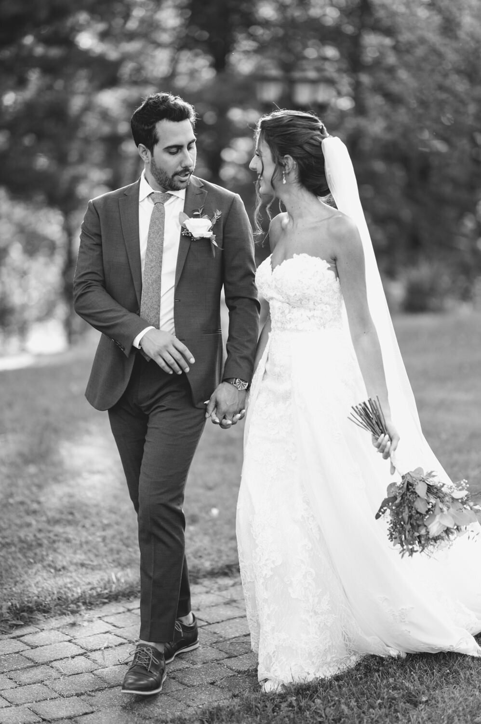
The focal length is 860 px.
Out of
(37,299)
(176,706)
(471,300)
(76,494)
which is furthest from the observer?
(37,299)

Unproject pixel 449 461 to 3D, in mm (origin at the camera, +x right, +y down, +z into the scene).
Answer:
(1734, 824, 7102)

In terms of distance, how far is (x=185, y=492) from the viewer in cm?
675

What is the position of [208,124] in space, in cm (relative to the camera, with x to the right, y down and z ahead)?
(-63, -473, 1708)

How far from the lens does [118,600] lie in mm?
4746

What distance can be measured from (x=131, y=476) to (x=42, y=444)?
14.1ft

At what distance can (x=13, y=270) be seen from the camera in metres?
26.8

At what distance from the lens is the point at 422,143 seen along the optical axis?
16719 mm

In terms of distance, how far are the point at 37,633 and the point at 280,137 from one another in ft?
8.74

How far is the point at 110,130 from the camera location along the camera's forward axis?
59.5ft

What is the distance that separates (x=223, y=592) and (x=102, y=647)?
97cm

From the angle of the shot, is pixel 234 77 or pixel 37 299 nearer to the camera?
pixel 234 77

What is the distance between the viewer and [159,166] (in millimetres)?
3820

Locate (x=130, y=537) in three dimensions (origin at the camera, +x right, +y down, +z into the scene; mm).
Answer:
(-730, 1169, 5707)

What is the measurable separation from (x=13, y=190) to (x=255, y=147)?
13.6 meters

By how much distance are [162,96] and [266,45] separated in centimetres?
1446

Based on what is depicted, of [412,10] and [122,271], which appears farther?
[412,10]

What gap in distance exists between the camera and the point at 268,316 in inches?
162

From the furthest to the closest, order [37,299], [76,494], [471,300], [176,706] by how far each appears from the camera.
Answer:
[37,299] > [471,300] > [76,494] > [176,706]

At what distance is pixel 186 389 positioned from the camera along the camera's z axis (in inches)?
150

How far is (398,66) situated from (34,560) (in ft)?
45.7

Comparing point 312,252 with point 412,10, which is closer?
point 312,252

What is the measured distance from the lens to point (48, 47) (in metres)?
15.8
